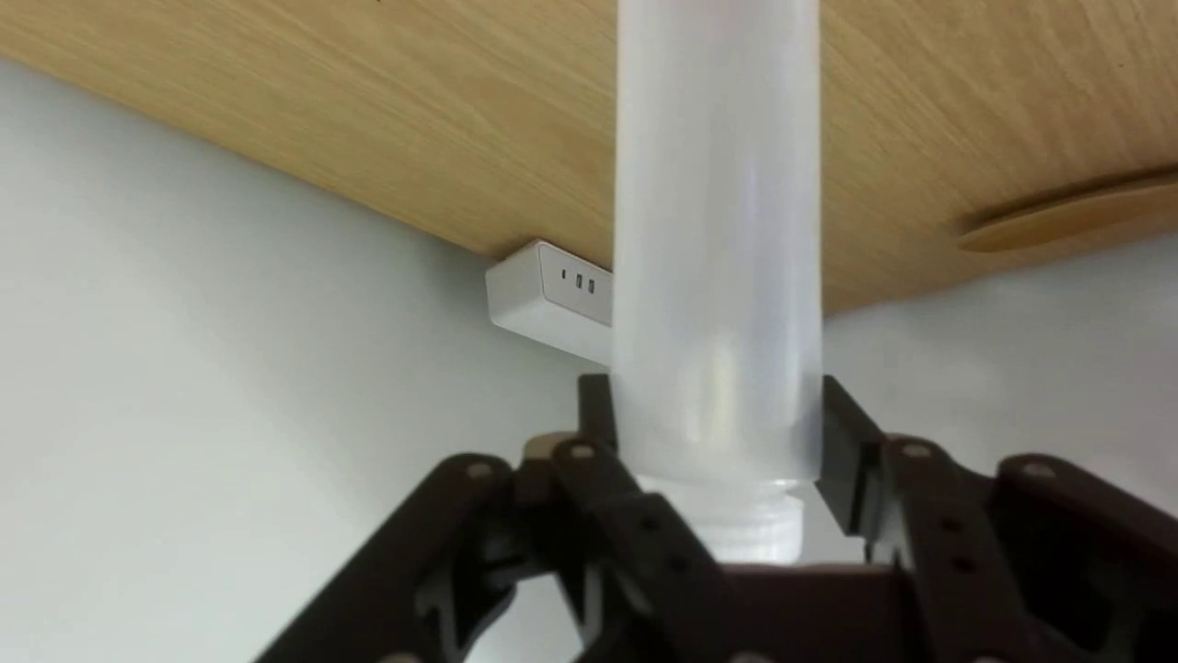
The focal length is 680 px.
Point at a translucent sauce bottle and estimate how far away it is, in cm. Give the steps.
Pixel: (718, 277)
Endpoints: (615, 281), (819, 281)
Span in pixels = 819 - 615 = 204 px
Physical span ≈ 4.5 cm
Distance = focal length * physical span / span in pixels = 680 * 4.5 / 204 = 15.0 cm
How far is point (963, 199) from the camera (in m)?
0.455
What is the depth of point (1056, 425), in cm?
53.4
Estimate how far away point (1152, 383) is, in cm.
49.2
